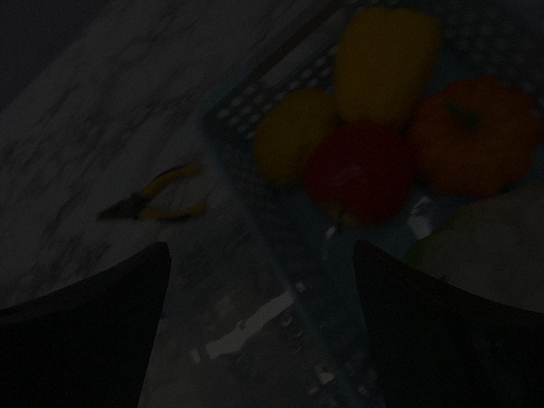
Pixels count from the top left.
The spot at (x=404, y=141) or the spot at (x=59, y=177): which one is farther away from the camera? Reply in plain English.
The spot at (x=59, y=177) sits farther back.
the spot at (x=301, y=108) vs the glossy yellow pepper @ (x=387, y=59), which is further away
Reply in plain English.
The spot at (x=301, y=108) is the farther one.
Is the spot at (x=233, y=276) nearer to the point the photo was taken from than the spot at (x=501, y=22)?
No.
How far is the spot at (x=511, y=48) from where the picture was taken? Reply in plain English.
About 20.8 cm.
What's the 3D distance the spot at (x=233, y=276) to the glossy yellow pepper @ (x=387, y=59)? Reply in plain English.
Just about 22.8 cm.
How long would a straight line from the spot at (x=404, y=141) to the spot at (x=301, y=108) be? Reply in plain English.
That's roughly 8.5 cm.
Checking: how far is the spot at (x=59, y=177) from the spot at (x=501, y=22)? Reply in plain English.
I get 51.8 cm.
